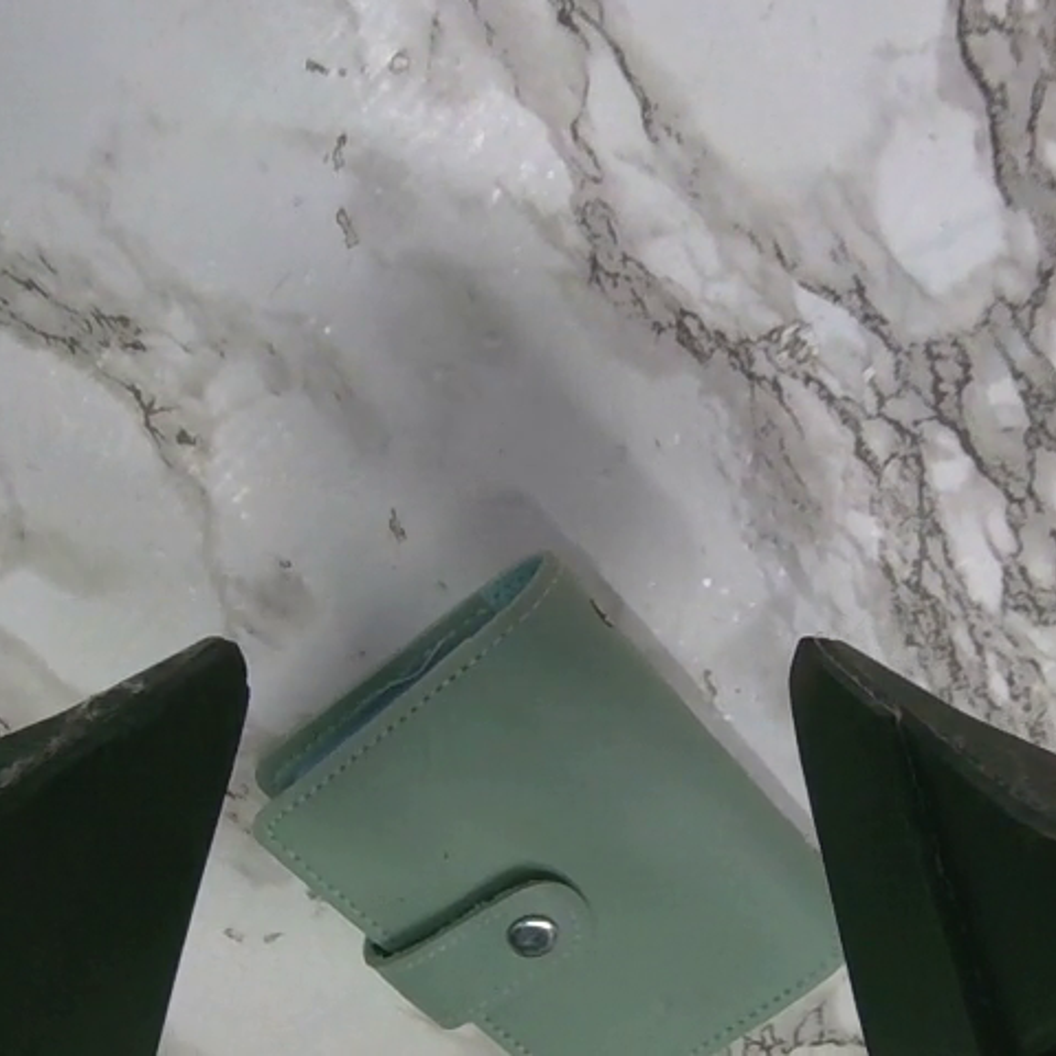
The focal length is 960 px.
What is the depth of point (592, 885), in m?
0.184
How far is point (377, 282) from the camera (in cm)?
16.8
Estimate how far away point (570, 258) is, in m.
0.169
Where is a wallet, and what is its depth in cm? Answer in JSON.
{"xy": [515, 812], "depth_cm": 17.7}
